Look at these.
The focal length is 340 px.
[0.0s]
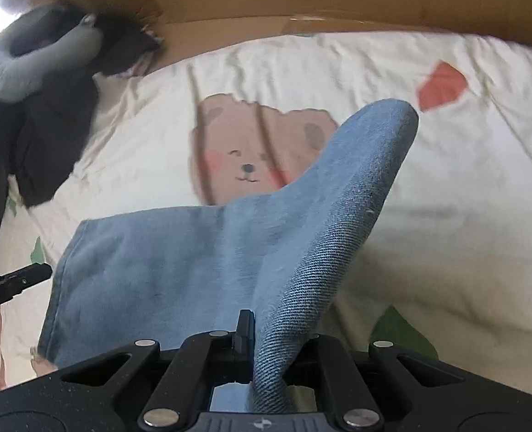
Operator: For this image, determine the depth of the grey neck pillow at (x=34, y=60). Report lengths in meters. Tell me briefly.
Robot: The depth is 0.490 m.
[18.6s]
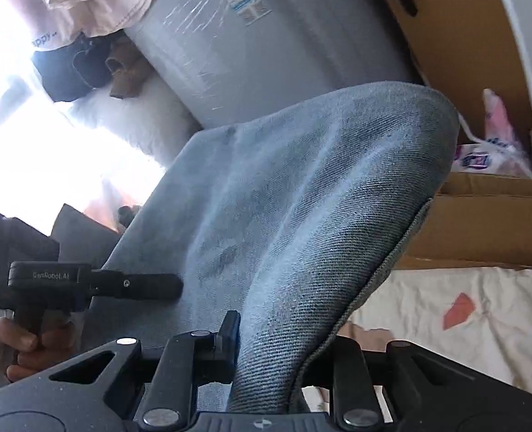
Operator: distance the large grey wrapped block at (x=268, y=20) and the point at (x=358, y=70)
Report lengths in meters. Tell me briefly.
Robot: About 0.209 m.
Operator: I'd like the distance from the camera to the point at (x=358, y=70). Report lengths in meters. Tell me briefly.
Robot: Depth: 0.638 m.
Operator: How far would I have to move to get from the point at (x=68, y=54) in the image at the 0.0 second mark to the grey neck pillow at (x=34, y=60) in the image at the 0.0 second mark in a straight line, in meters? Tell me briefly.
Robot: roughly 0.070 m
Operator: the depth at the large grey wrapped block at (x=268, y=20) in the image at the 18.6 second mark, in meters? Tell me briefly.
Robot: I'd estimate 0.554 m.
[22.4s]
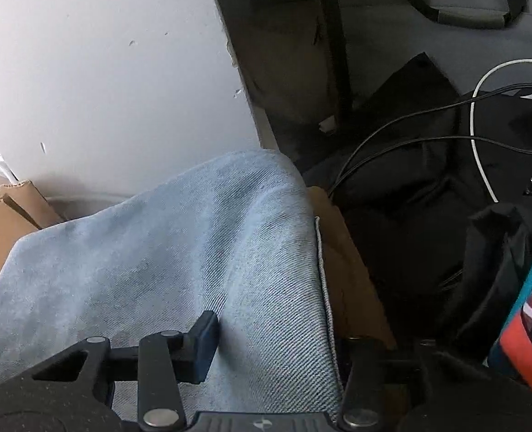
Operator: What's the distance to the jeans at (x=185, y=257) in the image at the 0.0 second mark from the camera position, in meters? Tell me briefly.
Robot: About 0.362 m.
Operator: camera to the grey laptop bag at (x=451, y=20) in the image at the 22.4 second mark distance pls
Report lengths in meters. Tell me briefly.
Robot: Depth: 0.328 m.
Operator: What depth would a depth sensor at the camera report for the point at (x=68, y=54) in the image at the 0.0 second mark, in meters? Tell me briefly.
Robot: That's 0.533 m.
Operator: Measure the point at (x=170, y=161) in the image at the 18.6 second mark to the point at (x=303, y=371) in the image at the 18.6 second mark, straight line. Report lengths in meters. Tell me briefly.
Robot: Roughly 0.907 m.
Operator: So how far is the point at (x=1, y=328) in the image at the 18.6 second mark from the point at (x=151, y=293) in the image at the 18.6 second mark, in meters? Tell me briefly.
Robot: Around 0.168 m, point to point.
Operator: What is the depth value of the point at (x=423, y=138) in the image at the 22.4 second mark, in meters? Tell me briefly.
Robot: 0.302 m.
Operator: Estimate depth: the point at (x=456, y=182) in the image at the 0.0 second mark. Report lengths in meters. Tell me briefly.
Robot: About 0.306 m from the camera.
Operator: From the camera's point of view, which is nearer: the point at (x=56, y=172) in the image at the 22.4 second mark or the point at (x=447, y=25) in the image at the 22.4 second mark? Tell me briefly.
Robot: Closer: the point at (x=56, y=172) in the image at the 22.4 second mark
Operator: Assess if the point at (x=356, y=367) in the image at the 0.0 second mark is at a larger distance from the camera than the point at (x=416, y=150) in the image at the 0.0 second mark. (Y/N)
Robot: N.
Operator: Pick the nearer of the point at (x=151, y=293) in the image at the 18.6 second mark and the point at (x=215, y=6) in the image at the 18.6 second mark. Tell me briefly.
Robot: The point at (x=151, y=293) in the image at the 18.6 second mark, I think.
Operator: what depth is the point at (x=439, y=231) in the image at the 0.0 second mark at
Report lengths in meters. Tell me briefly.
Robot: 0.298 m from the camera.
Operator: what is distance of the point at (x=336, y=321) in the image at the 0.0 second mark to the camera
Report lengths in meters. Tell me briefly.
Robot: Close to 0.308 m.
